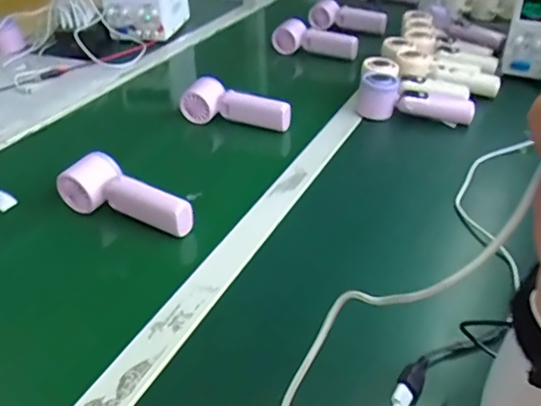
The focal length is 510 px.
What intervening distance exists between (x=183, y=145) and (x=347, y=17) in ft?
1.86

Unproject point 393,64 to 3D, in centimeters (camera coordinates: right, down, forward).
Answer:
(20.0, -22.4, 83.1)

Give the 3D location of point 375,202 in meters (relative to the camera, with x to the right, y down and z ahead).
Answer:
(0.121, 0.000, 0.587)

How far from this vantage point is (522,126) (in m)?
0.82

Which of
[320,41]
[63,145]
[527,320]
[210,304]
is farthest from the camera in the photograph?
[320,41]

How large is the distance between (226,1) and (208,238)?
0.86 m

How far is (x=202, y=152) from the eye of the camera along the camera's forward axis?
812 mm

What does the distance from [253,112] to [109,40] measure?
1.759 feet

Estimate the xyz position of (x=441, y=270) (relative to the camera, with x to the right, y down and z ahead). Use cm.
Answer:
(19.9, 7.8, 59.5)

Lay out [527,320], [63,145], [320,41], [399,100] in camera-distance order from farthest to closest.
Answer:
[320,41] → [63,145] → [399,100] → [527,320]

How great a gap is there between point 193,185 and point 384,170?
14.39 inches

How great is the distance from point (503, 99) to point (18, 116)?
0.79 metres

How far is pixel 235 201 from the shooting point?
2.722ft

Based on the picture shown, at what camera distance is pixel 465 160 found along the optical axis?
80.2cm

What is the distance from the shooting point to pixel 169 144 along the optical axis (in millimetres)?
817

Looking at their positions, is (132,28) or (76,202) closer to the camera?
(76,202)

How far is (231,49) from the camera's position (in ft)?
4.33

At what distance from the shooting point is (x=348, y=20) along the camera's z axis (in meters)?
1.17

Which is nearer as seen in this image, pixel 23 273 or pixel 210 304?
pixel 210 304

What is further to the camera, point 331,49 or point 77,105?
point 331,49

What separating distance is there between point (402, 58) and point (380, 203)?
1.191ft

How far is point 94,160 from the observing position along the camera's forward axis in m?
0.60

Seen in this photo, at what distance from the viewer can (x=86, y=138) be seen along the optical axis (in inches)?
33.99
